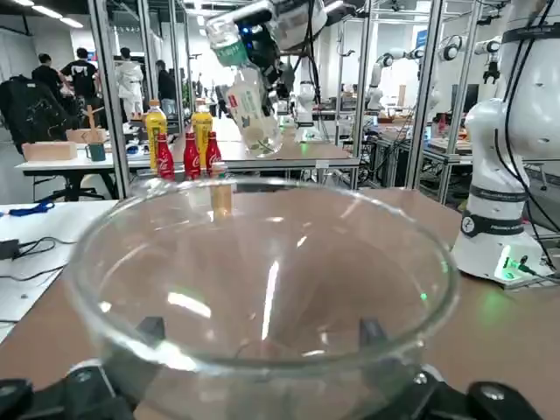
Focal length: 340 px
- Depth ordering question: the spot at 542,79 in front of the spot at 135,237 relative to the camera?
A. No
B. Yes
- A
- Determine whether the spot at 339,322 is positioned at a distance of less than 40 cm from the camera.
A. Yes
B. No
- A
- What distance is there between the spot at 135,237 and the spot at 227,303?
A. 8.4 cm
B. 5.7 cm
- B
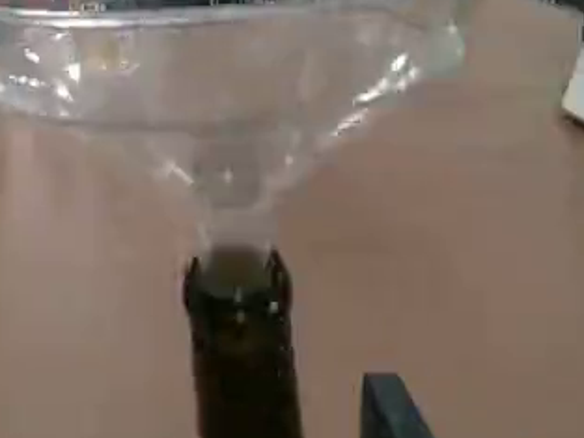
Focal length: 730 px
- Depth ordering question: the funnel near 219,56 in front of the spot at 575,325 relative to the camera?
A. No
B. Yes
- B
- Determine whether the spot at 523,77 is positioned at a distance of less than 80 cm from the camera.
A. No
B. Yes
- A
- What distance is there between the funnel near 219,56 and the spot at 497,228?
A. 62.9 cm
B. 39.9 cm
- A
